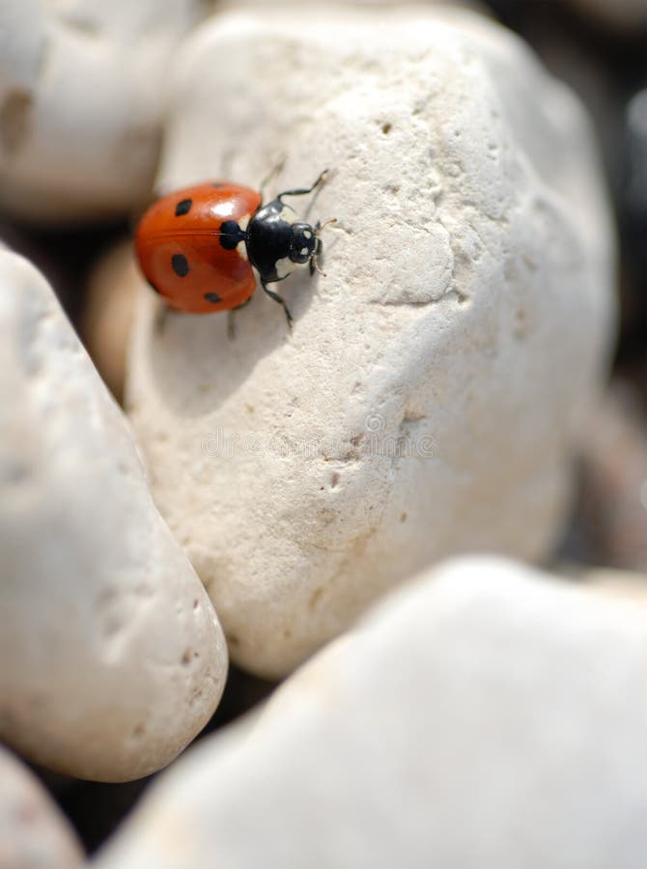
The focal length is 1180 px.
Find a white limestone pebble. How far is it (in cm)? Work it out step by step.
Position in the image: (387, 325)
Edge pixels: (295, 663), (436, 12)
Apparent size = sqrt((436 - 295)**2 + (663 - 12)**2) = 666 px
True size ~ 2.5 cm
Distance = focal length * true size / apparent size = 1180 * 2.5 / 666 = 4.4 cm
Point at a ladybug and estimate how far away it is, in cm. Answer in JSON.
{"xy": [224, 245], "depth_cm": 4.5}
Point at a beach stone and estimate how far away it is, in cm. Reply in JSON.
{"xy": [110, 314], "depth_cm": 5.4}
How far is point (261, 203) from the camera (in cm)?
4.6
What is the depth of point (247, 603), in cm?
4.3
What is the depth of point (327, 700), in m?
0.04
